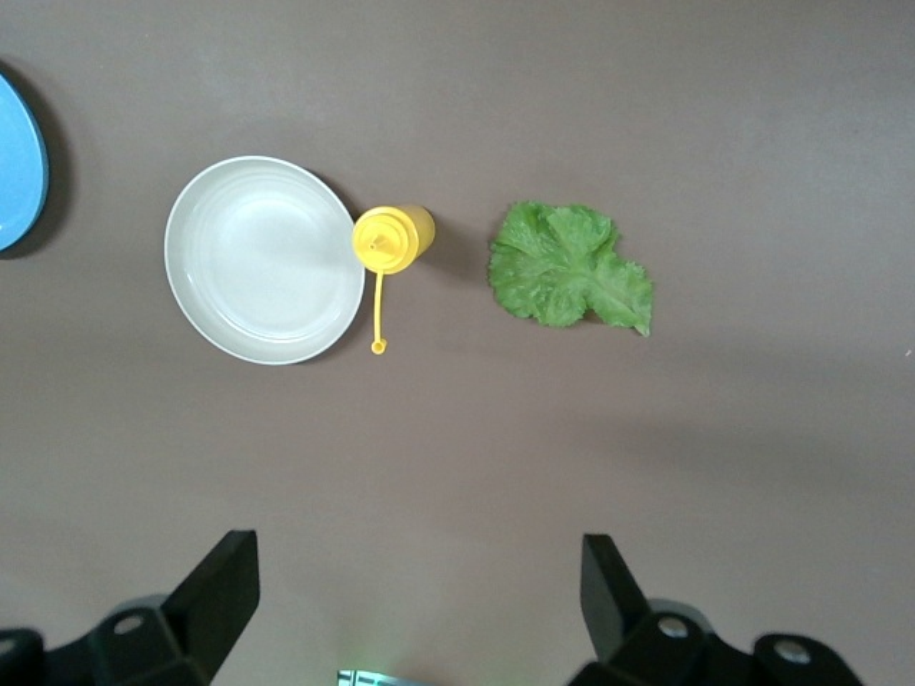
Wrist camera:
**Question:** Do you know how wide the green lettuce leaf is? Give it in cm. Leave out the unit.
**Answer:** 14.2

**Question:** Guess how far the yellow squeeze bottle is from the lens. Give it in cm. Leave out the unit.
**Answer:** 37.9

